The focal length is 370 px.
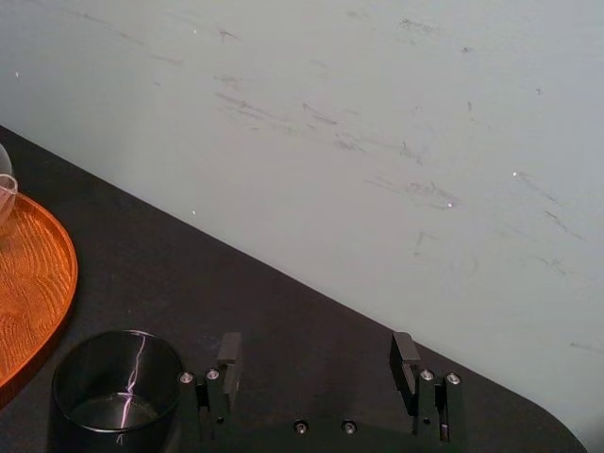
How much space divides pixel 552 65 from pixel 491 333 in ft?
0.889

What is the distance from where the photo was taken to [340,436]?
0.121 m

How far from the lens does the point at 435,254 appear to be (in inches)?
15.61

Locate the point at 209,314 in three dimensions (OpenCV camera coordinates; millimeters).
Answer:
(-87, 75, 339)

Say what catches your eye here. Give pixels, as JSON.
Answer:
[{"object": "table glass", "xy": [118, 388]}]

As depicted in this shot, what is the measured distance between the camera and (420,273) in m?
0.408

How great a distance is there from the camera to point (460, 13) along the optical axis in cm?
32.1

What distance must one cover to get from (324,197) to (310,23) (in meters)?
0.174

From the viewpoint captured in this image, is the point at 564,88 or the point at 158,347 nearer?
the point at 158,347

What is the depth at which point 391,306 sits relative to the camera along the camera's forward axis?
430mm

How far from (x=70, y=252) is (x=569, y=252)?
46.2 centimetres

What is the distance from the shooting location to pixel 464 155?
35.7 cm

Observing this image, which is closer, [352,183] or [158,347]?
[158,347]

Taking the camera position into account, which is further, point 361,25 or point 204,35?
point 204,35

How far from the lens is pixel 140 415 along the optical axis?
24.0 centimetres

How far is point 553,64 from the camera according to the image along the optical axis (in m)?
0.314

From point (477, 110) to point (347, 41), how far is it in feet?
0.452

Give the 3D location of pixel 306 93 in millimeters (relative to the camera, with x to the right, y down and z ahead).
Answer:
(2, -142, 380)
